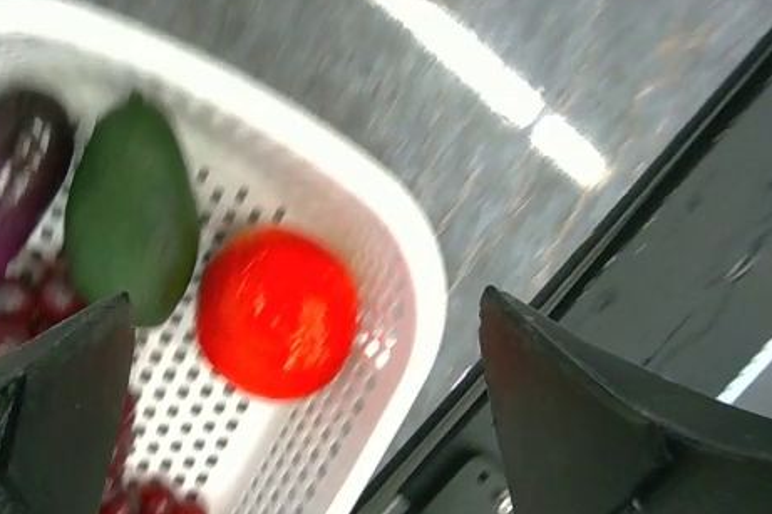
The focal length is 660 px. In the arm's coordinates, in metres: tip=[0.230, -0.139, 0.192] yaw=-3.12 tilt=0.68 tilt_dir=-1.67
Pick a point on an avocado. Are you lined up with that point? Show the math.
Avocado: at (129, 210)
Where the gripper would land, going straight down: (276, 191)
Offset right in the image ≈ -0.061 m
Offset up in the image ≈ 0.001 m
Image right, in the arm's axes = (cos(yaw), sin(yaw)) = (cos(-3.12), sin(-3.12)) = (-1.000, -0.022)
Image up, in the arm's axes = (-sin(yaw), cos(yaw)) = (0.022, -1.000)
Move = offset right * image right + offset up * image up = -0.061 * (-1.000, -0.022) + 0.001 * (0.022, -1.000) = (0.061, 0.000) m
Target = tip + move = (0.230, -0.139) + (0.061, 0.000) = (0.291, -0.139) m
Length of the move = sqrt(0.061^2 + 0.000^2) = 0.061 m
Lined up (within 0.02 m)? 0.061 >= 0.02, so no
